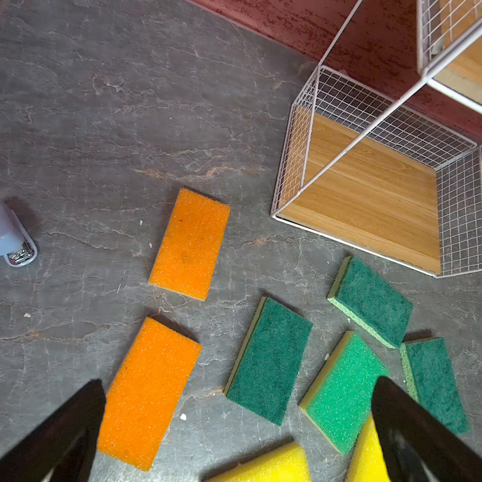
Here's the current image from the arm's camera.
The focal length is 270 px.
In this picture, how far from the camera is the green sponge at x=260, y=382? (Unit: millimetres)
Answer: 307 mm
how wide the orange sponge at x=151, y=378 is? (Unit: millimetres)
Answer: 66 mm
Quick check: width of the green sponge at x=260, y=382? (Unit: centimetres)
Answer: 7.3 cm
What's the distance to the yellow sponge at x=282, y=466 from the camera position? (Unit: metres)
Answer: 0.291 m
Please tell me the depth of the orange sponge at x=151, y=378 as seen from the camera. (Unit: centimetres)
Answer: 27.6 cm
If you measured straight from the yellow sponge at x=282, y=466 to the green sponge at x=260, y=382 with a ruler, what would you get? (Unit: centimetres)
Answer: 8.1 cm
